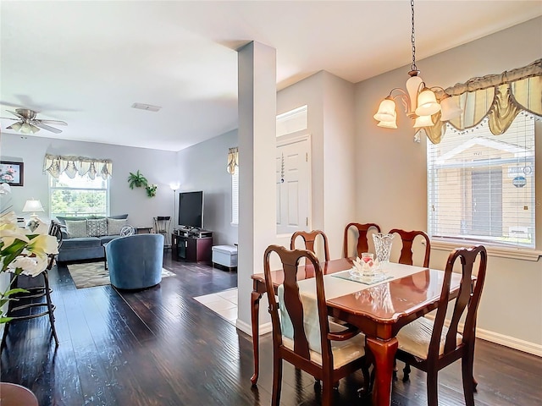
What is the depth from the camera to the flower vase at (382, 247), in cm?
233.6
